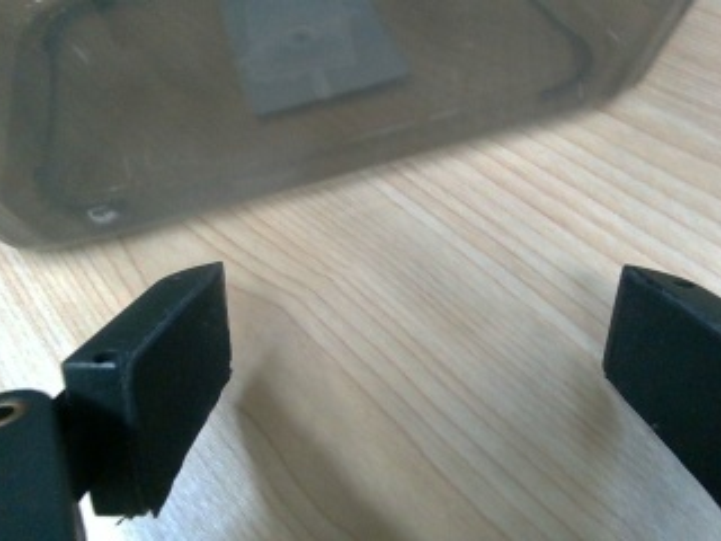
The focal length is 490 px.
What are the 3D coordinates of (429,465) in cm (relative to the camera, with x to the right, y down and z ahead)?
(1.4, 3.9, 9.8)

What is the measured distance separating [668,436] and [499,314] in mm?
44

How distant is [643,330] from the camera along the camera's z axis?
80 mm

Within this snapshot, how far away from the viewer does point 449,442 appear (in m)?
0.100

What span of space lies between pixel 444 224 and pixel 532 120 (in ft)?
0.151

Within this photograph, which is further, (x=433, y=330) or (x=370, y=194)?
(x=370, y=194)

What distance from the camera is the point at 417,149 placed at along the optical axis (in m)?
0.139

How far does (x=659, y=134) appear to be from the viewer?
0.450 ft

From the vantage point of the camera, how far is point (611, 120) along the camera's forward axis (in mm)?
141

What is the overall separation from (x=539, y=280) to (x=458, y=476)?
4.9 cm

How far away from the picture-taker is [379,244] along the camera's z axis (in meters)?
0.124

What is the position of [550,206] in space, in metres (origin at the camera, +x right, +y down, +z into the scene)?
(0.050, -0.017, 0.127)

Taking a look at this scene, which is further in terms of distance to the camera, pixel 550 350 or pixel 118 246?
pixel 118 246

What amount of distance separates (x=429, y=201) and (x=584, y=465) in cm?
7.1

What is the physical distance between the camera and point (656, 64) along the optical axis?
0.151 m

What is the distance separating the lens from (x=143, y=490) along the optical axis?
65 mm

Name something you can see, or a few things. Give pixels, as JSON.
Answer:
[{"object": "container wall", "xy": [264, 102]}]
